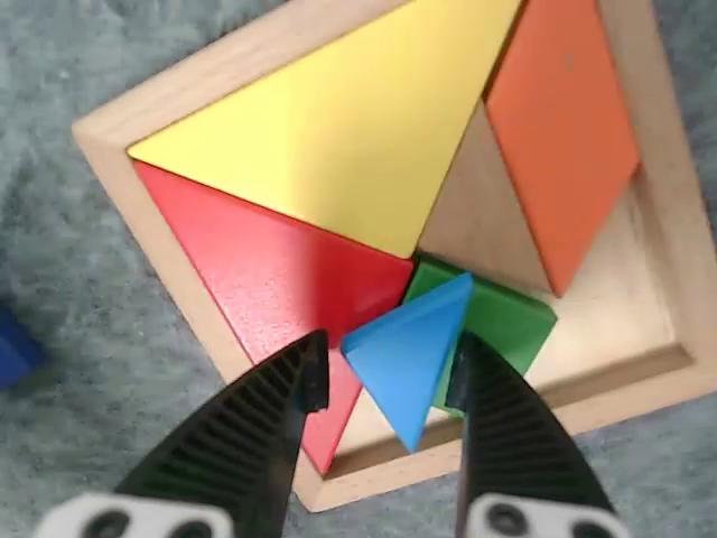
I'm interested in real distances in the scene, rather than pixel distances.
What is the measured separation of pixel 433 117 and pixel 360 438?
0.301 ft

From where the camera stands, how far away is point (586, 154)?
105 mm

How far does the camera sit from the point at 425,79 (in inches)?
4.02

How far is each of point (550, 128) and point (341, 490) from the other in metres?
0.11

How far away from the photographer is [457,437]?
136 millimetres

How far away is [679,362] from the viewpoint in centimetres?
12.3

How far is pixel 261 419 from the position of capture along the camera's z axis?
0.09m

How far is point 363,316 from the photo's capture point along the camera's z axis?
0.12 metres

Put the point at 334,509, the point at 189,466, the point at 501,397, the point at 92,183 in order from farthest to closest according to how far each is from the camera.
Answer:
the point at 334,509 → the point at 92,183 → the point at 501,397 → the point at 189,466

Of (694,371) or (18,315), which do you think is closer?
(694,371)

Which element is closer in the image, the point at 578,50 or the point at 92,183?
the point at 578,50

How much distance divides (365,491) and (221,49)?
0.389 ft

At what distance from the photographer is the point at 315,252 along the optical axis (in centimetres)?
11.7

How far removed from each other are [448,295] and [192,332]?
7.4 cm

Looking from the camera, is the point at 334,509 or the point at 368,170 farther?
the point at 334,509

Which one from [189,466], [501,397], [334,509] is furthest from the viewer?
[334,509]

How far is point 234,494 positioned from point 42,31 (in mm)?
112

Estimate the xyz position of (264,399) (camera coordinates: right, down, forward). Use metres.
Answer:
(-0.020, 0.026, 0.099)

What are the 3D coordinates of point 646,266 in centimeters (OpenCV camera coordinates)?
(6.6, -0.1, 12.1)

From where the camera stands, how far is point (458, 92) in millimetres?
102

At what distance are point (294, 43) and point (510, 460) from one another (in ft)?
0.29

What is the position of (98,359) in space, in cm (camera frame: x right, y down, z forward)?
(-7.8, 2.6, 14.6)

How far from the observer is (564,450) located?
89 millimetres
